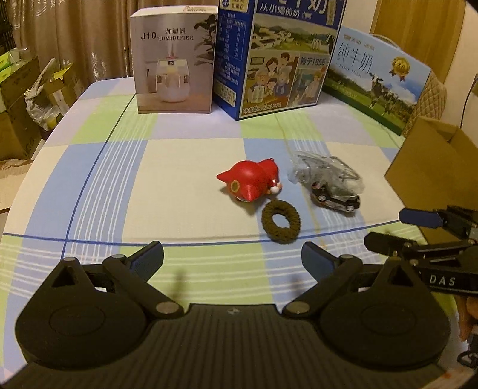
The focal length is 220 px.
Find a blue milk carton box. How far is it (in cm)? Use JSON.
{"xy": [274, 48], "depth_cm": 29.2}
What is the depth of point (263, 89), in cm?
34.6
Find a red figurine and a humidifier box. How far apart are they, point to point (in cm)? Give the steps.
Red figurine: at (249, 180), depth ≈ 22.8 cm
Humidifier box: at (173, 39), depth ≈ 26.6 cm
Gap across the image ≈ 23.5 cm
Depth gap = 26.6 − 22.8 = 3.8 cm
Distance = √(gap across the image² + depth gap²) = √(23.5² + 3.8²) = 23.8 cm
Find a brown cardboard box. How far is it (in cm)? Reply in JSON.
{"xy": [420, 172], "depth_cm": 24.1}
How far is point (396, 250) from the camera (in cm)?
14.9
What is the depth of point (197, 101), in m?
0.354
